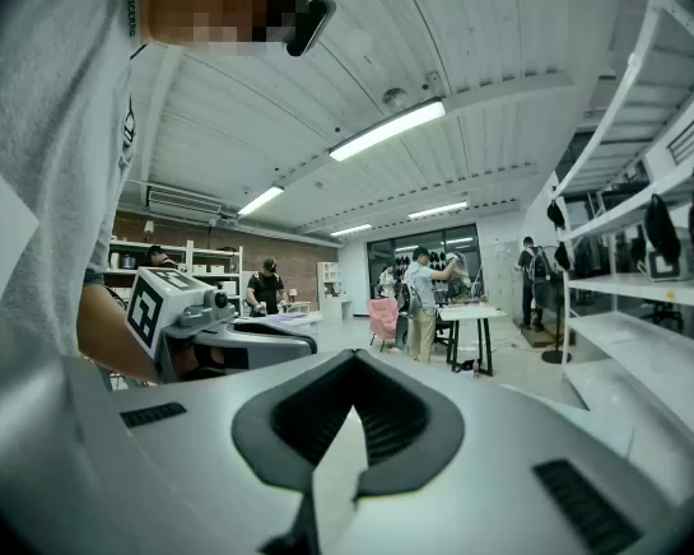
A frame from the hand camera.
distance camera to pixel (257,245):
434.4 centimeters
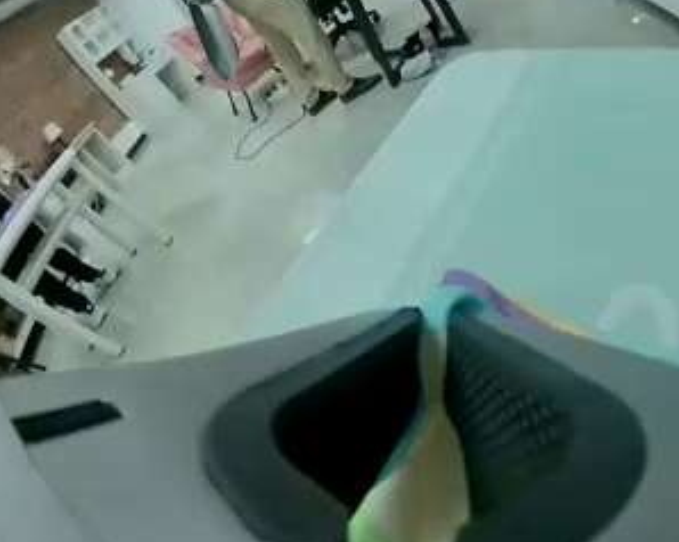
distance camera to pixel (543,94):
20.8 centimeters
